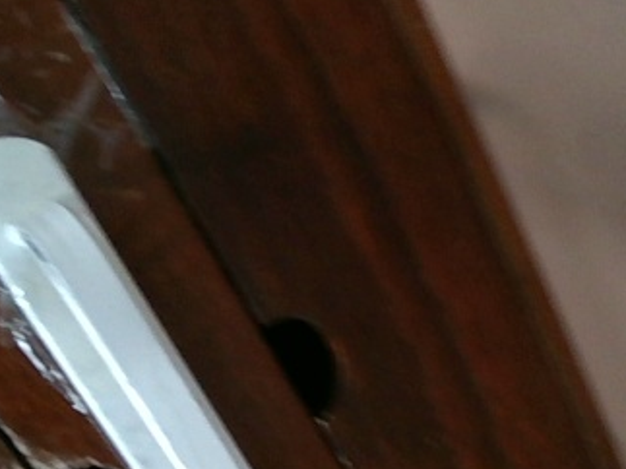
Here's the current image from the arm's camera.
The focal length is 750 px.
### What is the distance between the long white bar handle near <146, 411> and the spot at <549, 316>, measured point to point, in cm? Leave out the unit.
19.0

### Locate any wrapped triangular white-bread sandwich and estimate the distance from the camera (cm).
not visible

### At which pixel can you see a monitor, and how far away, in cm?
not found

